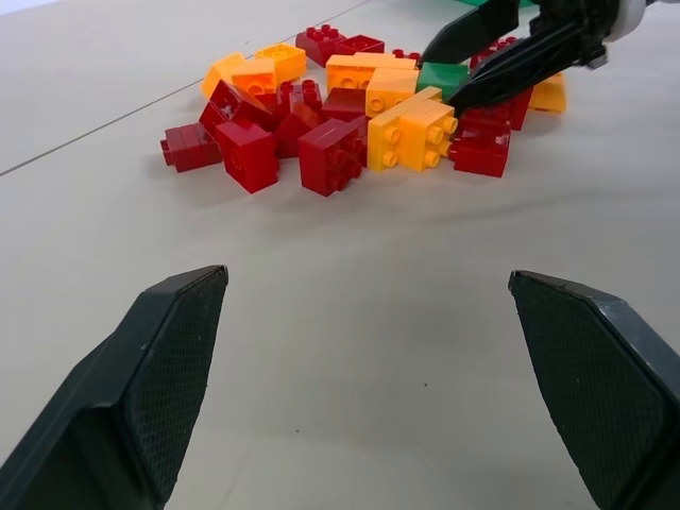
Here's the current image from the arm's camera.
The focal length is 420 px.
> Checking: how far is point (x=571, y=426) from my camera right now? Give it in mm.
Somewhere near 77 mm.
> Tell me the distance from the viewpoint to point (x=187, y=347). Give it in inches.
3.0 in.
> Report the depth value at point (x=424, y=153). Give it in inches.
It's roughly 9.5 in from the lens.
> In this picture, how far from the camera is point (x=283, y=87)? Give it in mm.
284 mm.
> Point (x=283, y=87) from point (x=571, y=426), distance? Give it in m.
It's about 0.267 m.
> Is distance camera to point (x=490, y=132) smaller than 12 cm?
No
